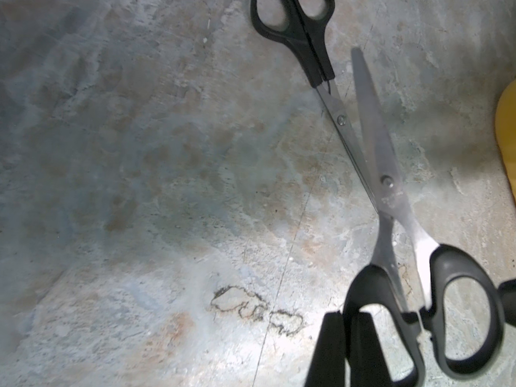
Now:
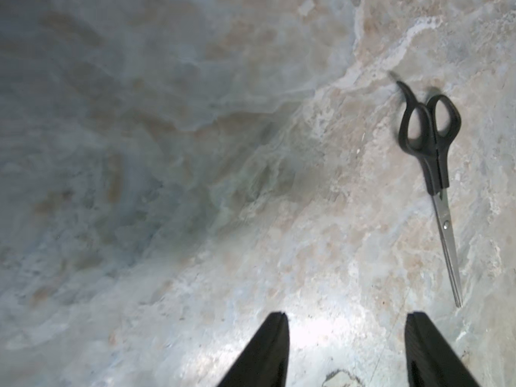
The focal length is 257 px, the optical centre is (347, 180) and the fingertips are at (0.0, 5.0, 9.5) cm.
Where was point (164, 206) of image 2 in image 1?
out of view
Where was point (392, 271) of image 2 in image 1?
[281, 176]
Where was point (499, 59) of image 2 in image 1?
out of view
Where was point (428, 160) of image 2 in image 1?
[298, 46]
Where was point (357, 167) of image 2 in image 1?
[207, 58]
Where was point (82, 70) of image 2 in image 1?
out of view
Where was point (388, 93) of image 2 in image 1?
out of view
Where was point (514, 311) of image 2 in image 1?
[458, 218]
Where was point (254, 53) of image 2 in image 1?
out of view
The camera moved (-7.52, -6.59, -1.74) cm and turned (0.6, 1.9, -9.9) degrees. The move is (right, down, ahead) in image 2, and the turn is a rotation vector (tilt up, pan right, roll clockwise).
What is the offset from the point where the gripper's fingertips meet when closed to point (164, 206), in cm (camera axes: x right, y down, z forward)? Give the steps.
In image 1: out of view, so can't triangulate
Depth by eye ≈ 11.5 cm
Right of the camera = (x − centre x) × depth ÷ focal length = (164 − 347) × 11.5 ÷ 257 = -8.2 cm
Down from the camera = (y − centre y) × depth ÷ focal length = (206 − 180) × 11.5 ÷ 257 = 1.2 cm
Offset = (right, down, depth) − fingertips = (-8.2, 1.2, 11.5) − (0.0, 5.0, 9.5) = (-8.2, -3.8, 2.0) cm
Is that point where the fingertips would close? no
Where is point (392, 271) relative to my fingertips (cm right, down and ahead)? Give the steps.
In image 1: (281, 176)
Lens distortion: small
With the camera's turn undone = (281, 176) rotated by (-0.6, -1.9, 9.9) degrees = (273, 167)
Disparity in x = 273 − 392 = -119 px
Pixels from centre = 273 − 347 = -74 px
Depth = (focal length × move right − pixels from centre × move ahead) ÷ disparity = (257 × (-7.52) − (-74) × (-1.74)) ÷ (-119) = (-1932.64 − 128.76) ÷ (-119) = -2061.4 ÷ (-119) = 17.3 cm
Right of the camera ≈ 3.1 cm
Down from the camera ≈ 5.8 cm
Offset = (right, down, depth) − fingertips = (3.1, 5.8, 17.3) − (0.0, 5.0, 9.5) = (3.1, 0.8, 7.8) cm
Is that point where the fingertips would close? no
